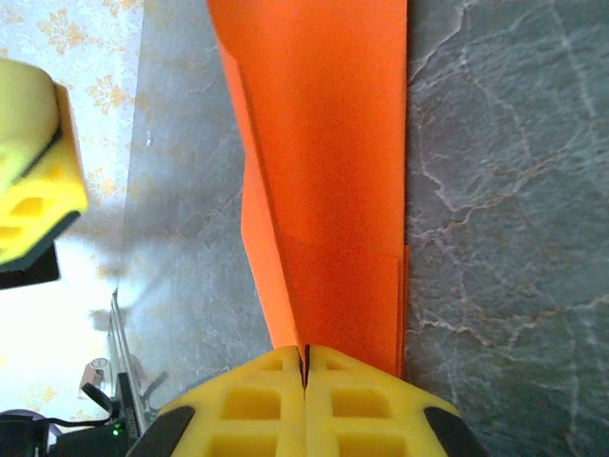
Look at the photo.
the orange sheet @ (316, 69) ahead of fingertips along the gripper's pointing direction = 4.0 cm
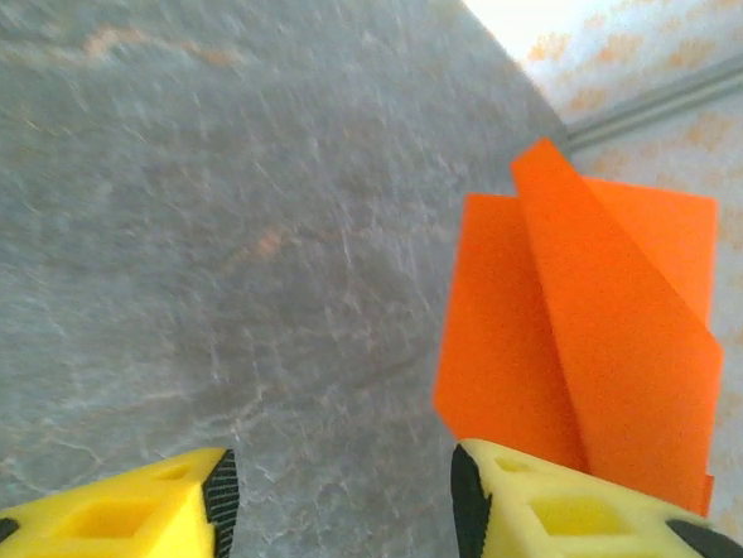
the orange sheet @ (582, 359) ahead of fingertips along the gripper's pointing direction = 7.6 cm
